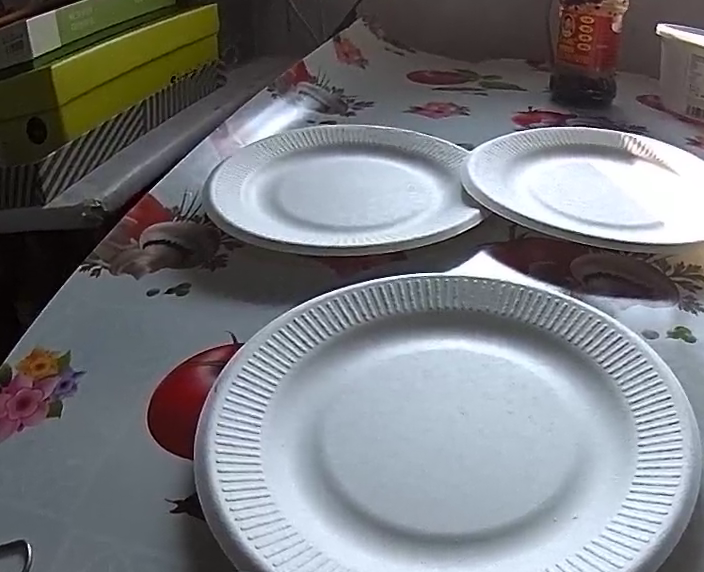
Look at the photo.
Q1. Compute the depth of the spot at pixel (89,83) in camera coordinates. Answer in mm. Number only.
A1. 489

Q2. What is the distance between the camera and the fruit-print tablecloth near (101,469)? Answer in mm. Number only.
A2. 217

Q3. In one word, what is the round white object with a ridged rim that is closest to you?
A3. Plate

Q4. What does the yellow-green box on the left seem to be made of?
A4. Cardboard

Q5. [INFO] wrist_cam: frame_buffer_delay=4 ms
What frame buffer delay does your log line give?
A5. The log line gives a frame buffer delay of 4 ms.

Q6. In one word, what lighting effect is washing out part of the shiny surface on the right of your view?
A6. Glare

Q7. Determine whether the spot at pixel (327,179) is positioned at a distance of less than 500 millimetres from the camera.
A7. yes

